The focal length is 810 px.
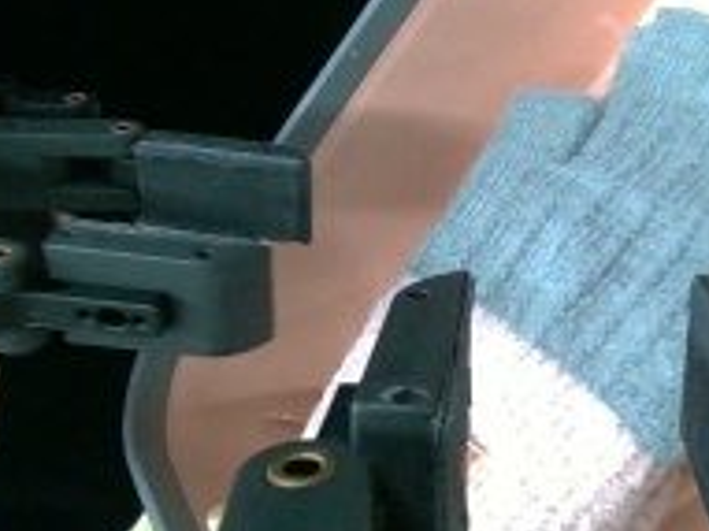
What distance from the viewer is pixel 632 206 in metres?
0.177

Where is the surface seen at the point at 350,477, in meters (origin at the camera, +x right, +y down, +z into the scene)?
(0.000, 0.018, 0.069)

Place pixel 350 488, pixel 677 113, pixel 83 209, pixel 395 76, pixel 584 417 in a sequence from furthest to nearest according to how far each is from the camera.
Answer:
pixel 395 76 → pixel 83 209 → pixel 677 113 → pixel 584 417 → pixel 350 488

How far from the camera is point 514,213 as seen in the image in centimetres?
19.5

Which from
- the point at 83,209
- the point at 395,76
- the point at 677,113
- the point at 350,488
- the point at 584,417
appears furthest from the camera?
the point at 395,76

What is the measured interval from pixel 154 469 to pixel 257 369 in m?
0.051

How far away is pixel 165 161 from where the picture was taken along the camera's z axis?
0.198 meters

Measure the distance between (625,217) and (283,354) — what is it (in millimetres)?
145

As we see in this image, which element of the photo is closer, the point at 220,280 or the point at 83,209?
the point at 220,280

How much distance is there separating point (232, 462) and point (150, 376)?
37mm

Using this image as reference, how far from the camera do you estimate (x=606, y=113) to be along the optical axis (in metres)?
0.202

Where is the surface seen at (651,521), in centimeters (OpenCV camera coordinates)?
(5.8, 5.0, 15.0)

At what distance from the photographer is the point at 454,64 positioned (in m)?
0.257

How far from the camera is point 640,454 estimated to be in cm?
14.7

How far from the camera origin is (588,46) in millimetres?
275

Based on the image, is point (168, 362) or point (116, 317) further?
point (168, 362)

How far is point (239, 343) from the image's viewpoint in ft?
0.549

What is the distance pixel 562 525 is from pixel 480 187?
0.091 metres

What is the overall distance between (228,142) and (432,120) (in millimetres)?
86

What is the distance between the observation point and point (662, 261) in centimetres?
16.4

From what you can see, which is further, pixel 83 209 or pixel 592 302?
pixel 83 209

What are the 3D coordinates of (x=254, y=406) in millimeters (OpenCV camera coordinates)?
(-32, 47, 277)

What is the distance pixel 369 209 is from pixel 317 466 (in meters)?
0.203
